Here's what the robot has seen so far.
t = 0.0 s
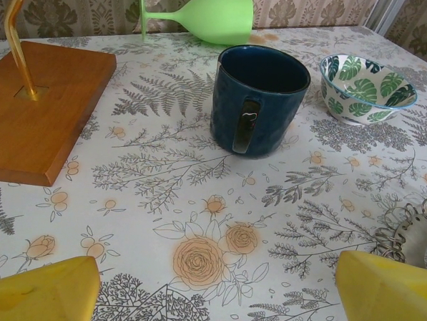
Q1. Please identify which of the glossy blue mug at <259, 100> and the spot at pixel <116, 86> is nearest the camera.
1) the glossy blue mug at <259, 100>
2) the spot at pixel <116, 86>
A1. 1

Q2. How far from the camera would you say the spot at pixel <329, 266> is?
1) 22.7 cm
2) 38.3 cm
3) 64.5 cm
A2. 1

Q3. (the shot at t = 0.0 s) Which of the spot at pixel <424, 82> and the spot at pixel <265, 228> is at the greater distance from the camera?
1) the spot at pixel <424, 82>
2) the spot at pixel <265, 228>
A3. 1

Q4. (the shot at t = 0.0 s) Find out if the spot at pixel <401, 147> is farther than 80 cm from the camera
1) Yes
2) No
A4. 2

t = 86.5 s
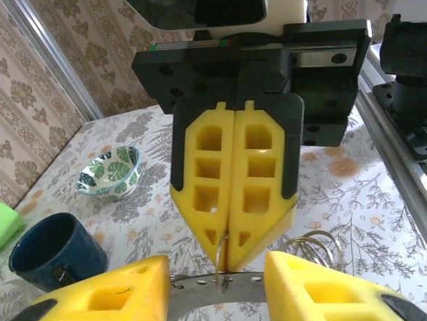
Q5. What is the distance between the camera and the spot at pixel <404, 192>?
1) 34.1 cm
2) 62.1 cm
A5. 1

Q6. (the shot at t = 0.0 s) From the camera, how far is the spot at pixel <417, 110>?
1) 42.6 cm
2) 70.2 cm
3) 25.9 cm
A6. 1

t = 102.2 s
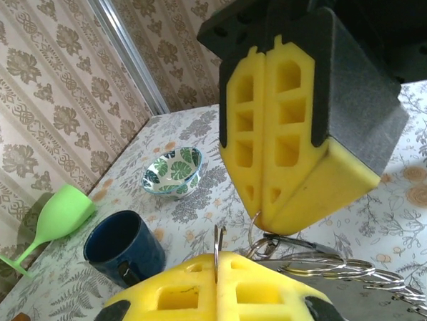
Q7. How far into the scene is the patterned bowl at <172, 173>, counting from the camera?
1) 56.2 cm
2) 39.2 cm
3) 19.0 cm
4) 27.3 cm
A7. 1

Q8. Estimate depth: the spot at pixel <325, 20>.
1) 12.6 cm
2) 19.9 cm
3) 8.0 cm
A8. 3

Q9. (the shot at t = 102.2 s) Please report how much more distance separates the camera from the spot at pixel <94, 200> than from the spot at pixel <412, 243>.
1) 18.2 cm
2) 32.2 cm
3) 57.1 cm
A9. 2

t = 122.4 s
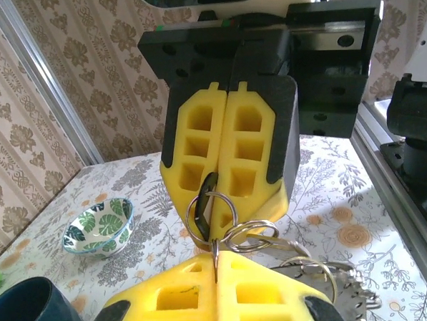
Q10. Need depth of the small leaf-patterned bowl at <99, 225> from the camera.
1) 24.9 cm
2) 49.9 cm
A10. 2

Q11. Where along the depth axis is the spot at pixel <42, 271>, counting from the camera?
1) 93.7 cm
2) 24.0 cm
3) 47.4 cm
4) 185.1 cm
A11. 3

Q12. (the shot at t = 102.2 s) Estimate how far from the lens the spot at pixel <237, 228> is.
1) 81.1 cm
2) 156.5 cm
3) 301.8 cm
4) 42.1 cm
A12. 4

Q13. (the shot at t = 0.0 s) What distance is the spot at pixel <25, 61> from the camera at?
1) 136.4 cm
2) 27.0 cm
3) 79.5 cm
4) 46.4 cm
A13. 2

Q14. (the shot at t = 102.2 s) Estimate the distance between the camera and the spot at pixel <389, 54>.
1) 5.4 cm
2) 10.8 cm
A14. 2

